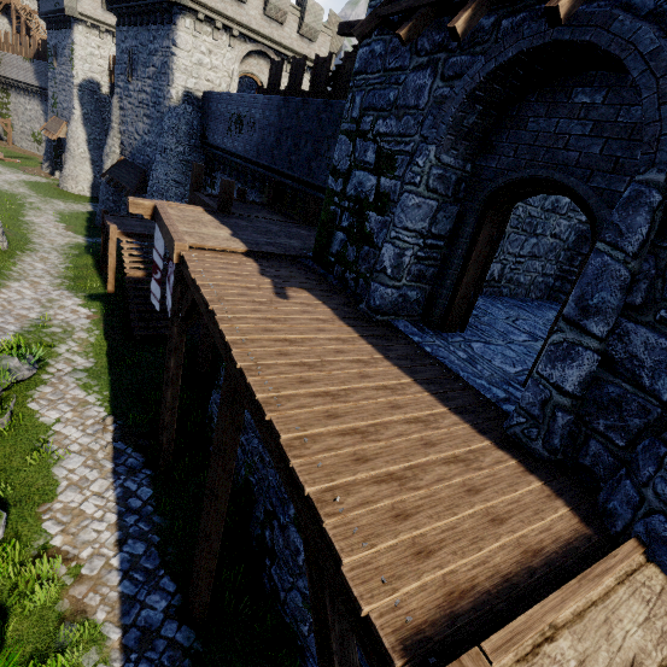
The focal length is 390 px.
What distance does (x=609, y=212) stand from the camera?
4462mm

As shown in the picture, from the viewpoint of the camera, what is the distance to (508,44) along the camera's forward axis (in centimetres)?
456

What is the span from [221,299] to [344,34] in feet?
39.7

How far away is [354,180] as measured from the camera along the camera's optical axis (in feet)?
25.2

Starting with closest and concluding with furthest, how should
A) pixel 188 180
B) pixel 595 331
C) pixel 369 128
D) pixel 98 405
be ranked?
pixel 595 331, pixel 369 128, pixel 98 405, pixel 188 180

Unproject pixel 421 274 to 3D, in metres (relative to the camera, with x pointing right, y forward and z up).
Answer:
(1.57, 6.70, 1.05)

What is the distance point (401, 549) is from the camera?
2807mm

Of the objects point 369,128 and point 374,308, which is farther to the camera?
point 369,128

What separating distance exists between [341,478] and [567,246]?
36.7 ft

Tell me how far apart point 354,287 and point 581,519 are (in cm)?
529

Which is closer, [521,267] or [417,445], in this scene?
[417,445]

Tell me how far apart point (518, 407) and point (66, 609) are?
8341mm

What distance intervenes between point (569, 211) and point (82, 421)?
48.2 ft

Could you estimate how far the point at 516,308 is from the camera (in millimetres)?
9951

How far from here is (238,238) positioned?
9292mm

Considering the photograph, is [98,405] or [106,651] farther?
[98,405]

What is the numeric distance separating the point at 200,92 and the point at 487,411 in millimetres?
24211

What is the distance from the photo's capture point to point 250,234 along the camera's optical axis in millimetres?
9916

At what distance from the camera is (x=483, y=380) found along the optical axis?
5482mm

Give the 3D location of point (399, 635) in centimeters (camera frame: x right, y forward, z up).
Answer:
(39, 230, -174)

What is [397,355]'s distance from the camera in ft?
18.8

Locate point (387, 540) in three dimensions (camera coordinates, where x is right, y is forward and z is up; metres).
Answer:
(0.40, 2.84, -1.49)

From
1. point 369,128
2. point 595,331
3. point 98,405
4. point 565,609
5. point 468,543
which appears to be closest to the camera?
point 565,609
